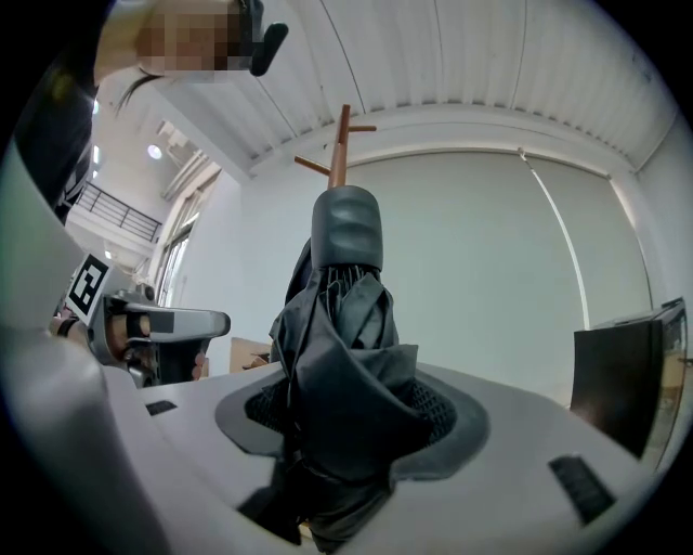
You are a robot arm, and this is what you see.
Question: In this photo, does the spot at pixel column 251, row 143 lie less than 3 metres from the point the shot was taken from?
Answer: Yes.

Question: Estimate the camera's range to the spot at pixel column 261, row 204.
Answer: Approximately 145.7 centimetres.

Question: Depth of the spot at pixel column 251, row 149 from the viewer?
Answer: Approximately 155.1 centimetres.

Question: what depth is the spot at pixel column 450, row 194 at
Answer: Approximately 106.8 centimetres.

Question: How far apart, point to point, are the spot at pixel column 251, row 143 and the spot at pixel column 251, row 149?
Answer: Approximately 8.1 centimetres.

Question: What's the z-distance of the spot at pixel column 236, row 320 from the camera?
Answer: Approximately 112.7 centimetres.

